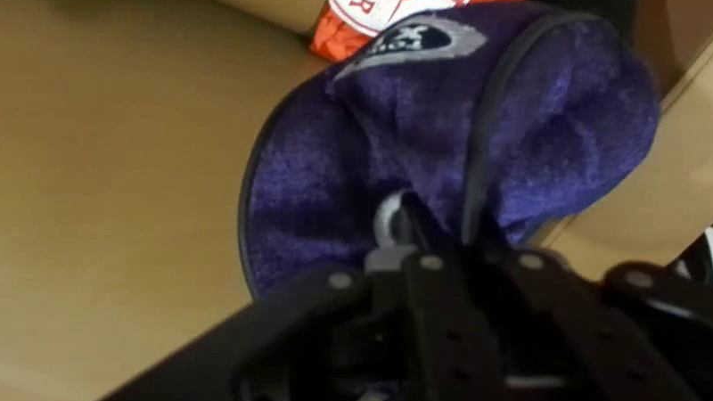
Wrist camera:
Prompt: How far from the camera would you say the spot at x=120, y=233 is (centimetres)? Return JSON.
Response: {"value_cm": 50.3}

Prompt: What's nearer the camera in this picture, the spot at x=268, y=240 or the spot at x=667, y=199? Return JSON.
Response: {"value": "spot at x=268, y=240"}

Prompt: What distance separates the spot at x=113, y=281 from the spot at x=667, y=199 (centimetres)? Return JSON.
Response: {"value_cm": 41.8}

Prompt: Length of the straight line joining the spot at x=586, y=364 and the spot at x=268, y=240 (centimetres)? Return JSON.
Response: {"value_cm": 9.6}

